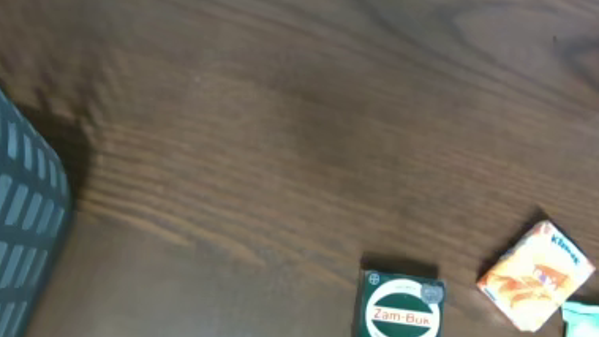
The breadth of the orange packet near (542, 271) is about 0.075 m.
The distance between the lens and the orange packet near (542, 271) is 0.389 m.
